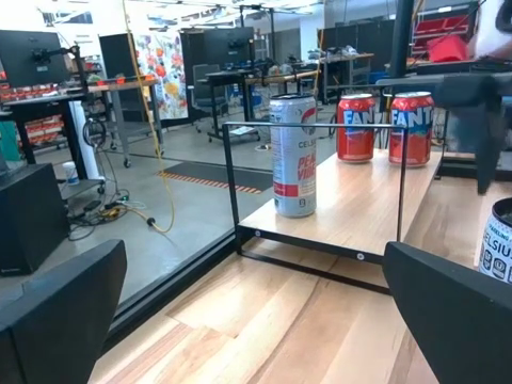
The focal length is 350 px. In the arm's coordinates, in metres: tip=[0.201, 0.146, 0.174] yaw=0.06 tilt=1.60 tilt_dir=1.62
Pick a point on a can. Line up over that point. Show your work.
Can: pixel (291, 106)
Where the gripper would land: below the image
Error right in the image ≈ 0.072 m
Error up in the image ≈ 0.326 m
Image right, in the arm's axes = (cos(yaw), sin(yaw)) = (cos(0.06), sin(0.06)) = (0.998, 0.060)
Image up, in the arm's axes = (-sin(yaw), cos(yaw)) = (-0.060, 0.998)
Move = error right * image right + error up * image up = 0.072 * (0.998, 0.060) + 0.326 * (-0.060, 0.998) = (0.052, 0.330) m
Goal = tip + move = (0.201, 0.146) + (0.052, 0.330) = (0.253, 0.476) m
Distance to move = sqrt(0.052^2 + 0.330^2) = 0.334 m
Lined up to begin with (within 0.02 m)? 0.334 >= 0.02, so no
